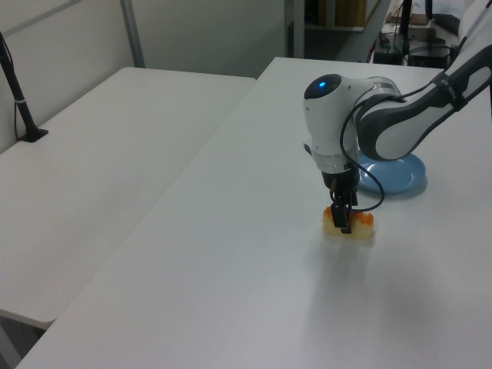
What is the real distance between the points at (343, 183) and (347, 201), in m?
0.06
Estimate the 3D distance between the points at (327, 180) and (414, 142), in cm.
21.7
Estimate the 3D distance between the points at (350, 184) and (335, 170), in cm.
5.8
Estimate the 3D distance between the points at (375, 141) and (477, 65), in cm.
18.8
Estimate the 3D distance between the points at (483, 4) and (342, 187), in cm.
39.7
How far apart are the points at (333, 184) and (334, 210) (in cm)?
5.3
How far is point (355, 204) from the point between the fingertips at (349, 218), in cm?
4.2
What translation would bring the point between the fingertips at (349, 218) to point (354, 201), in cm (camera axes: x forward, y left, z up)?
1.7, -1.4, 3.7
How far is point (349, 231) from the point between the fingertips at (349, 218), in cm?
4.8
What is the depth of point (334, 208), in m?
0.94
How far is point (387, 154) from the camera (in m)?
0.77
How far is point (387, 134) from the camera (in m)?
0.75
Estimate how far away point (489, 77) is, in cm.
72.9
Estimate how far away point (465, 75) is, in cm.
72.0
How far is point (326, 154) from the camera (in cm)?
88.6
